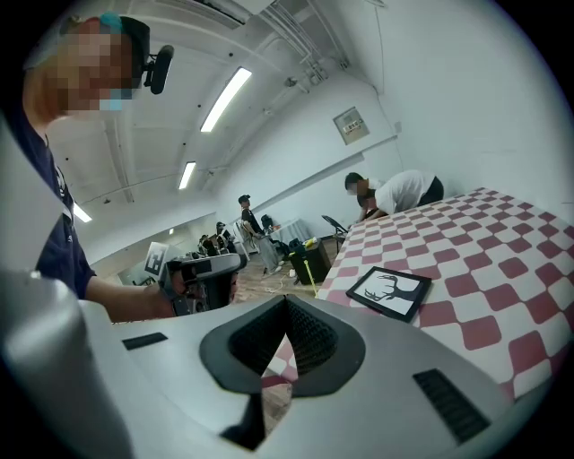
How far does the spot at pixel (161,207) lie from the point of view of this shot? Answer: 3.52 m
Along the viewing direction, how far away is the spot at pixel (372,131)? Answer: 1.74 m
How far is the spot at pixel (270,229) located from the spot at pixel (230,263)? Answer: 2.56 m
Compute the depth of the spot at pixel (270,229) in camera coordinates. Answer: 2.76 m
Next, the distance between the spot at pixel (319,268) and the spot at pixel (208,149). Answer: 3.74 m
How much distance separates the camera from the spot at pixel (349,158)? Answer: 2.22 m
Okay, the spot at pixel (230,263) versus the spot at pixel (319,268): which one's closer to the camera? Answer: the spot at pixel (230,263)
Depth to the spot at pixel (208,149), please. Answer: 2.92 m
